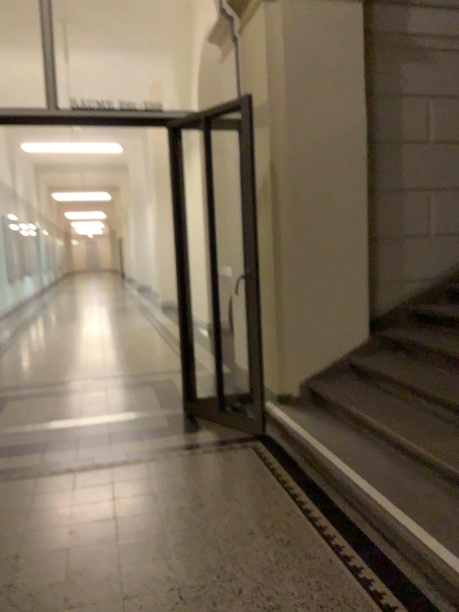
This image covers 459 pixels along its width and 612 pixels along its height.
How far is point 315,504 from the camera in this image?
251 centimetres

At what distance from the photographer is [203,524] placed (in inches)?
93.6

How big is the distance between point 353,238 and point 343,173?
1.44ft

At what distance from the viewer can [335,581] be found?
76.6 inches

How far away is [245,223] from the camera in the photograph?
3.79 m

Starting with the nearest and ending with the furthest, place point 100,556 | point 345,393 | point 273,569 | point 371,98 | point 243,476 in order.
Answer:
point 273,569 < point 100,556 < point 243,476 < point 345,393 < point 371,98

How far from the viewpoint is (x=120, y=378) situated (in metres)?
4.95

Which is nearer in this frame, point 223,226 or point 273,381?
point 273,381

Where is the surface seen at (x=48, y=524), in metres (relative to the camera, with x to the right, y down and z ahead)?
(-0.82, 0.98, 2.44)

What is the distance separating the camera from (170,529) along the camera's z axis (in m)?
2.35

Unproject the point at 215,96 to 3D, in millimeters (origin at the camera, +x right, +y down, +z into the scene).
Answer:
(-118, -1816, 4662)

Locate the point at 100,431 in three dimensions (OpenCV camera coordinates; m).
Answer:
(-0.86, 0.84, 3.63)

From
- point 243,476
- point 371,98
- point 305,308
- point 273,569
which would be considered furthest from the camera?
point 371,98

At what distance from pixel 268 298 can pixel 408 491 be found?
5.99 ft

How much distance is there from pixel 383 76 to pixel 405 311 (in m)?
1.74

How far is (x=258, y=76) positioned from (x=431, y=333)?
81.2 inches

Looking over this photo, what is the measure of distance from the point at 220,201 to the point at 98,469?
261cm

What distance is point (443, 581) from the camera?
1828 millimetres

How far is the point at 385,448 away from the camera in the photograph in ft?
8.93

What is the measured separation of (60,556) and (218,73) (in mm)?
3785

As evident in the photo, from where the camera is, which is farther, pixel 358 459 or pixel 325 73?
pixel 325 73

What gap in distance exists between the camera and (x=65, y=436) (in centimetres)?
357
